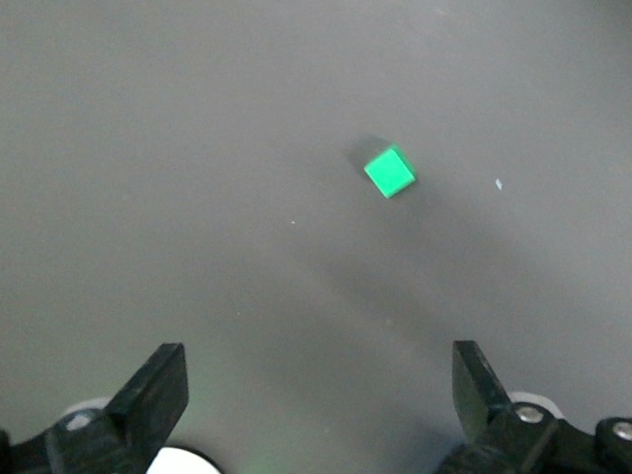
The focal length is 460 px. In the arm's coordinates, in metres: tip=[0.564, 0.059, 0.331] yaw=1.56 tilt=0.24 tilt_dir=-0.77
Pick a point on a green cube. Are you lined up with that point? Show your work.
Green cube: at (391, 173)
Spot straight below the gripper: (390, 181)
Offset right in the picture ≈ 0.001 m
Offset up in the picture ≈ 0.008 m
Picture right, in the arm's axes = (cos(yaw), sin(yaw)) = (cos(1.56), sin(1.56)) = (0.011, 1.000)
Picture up, in the arm's axes = (-sin(yaw), cos(yaw)) = (-1.000, 0.011)
Move = offset right × picture right + offset up × picture up = 0.001 × (0.011, 1.000) + 0.008 × (-1.000, 0.011) = (-0.008, 0.001) m
Goal = tip + move = (0.564, 0.059) + (-0.008, 0.001) = (0.556, 0.060) m
Length of the move = √((-0.008)² + 0.001²) = 0.008 m
Lined up (within 0.02 m)? 0.008 < 0.02, so yes
